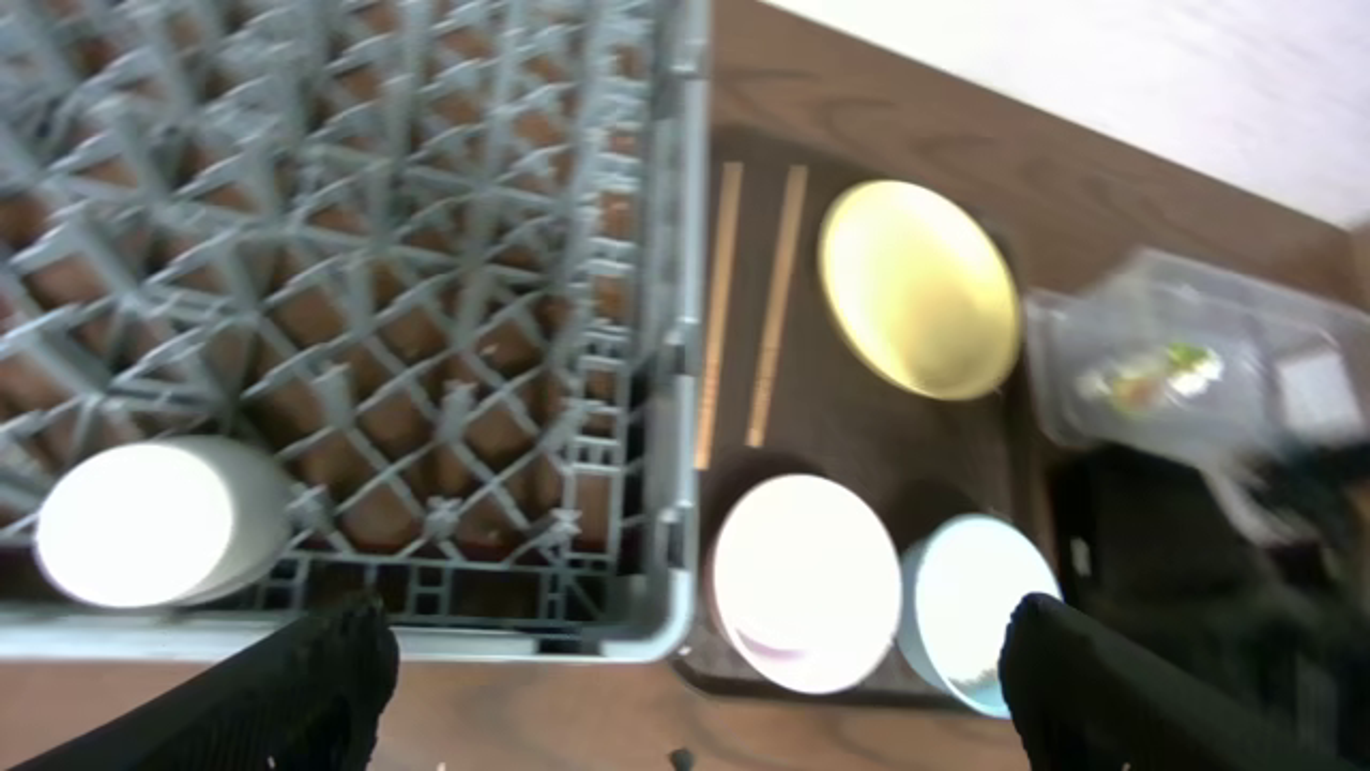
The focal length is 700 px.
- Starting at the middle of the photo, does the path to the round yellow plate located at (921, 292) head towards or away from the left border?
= away from
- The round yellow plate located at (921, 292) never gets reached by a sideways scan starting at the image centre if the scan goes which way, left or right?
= left
